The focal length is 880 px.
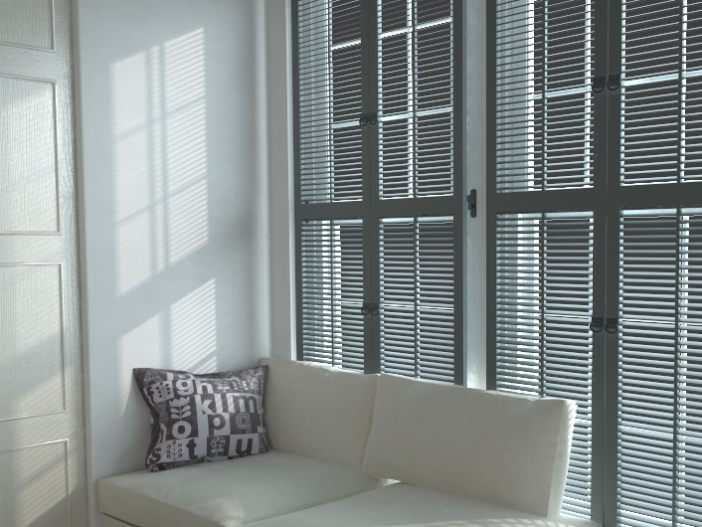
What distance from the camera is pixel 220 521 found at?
8.43 ft

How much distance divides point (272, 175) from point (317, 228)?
0.31m

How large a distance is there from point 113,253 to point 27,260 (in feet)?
0.96

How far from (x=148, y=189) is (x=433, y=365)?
1210mm

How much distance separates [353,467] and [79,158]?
1415 mm

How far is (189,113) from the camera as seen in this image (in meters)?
3.35

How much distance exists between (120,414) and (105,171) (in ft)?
2.81

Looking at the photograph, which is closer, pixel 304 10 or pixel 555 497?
pixel 555 497

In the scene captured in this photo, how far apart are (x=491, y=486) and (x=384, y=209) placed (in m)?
1.05

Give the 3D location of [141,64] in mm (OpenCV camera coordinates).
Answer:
(-742, -707, 3222)

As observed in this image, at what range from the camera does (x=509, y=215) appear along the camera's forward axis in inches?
109

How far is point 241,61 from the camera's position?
11.5ft

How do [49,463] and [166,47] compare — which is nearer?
[49,463]

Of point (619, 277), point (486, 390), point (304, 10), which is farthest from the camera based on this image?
point (304, 10)

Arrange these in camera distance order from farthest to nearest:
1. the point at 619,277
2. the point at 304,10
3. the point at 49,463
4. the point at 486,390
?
the point at 304,10 → the point at 49,463 → the point at 486,390 → the point at 619,277

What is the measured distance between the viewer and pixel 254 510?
2644 millimetres

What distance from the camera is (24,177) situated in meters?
2.98

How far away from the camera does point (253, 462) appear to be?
3140 mm

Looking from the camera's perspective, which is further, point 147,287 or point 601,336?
point 147,287

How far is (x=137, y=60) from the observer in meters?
3.21

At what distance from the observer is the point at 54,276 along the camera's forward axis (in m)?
3.05

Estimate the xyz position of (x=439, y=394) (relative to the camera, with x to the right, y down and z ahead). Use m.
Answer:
(0.29, 0.42, 2.82)

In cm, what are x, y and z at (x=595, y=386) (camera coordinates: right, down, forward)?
(70, 35, 248)
